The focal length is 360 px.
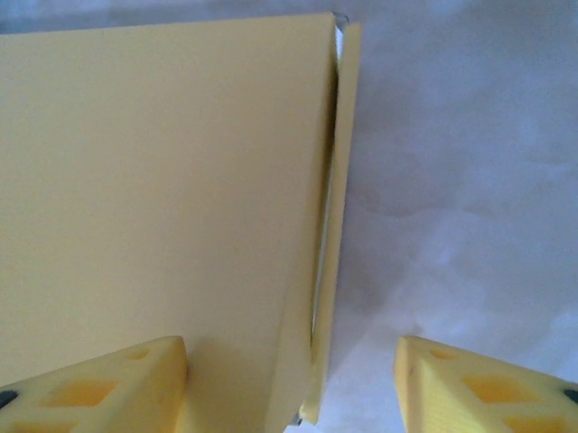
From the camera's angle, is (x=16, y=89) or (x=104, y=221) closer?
(x=104, y=221)

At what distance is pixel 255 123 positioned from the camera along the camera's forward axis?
108 millimetres

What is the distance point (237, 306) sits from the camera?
3.72 inches

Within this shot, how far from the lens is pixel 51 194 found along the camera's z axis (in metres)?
0.121

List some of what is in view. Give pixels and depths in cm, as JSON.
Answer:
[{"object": "yellow paper box", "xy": [163, 180], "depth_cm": 11.1}]

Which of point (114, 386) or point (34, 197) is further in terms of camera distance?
point (34, 197)

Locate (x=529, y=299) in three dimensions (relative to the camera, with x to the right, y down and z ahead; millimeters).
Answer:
(86, 28, 125)

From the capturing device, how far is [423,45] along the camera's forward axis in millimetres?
138

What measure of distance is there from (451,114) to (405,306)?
7.6 cm

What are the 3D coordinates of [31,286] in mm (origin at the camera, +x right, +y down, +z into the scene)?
(-83, 21, 113)

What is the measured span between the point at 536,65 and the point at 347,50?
0.241 feet

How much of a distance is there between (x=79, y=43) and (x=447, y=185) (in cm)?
15.2

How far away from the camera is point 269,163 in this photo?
4.08 inches

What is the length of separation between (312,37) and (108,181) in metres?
0.081

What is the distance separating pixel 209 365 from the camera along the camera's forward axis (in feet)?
0.299

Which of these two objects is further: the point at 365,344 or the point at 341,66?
the point at 365,344

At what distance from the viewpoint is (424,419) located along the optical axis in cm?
7.6

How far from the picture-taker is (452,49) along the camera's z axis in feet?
0.443
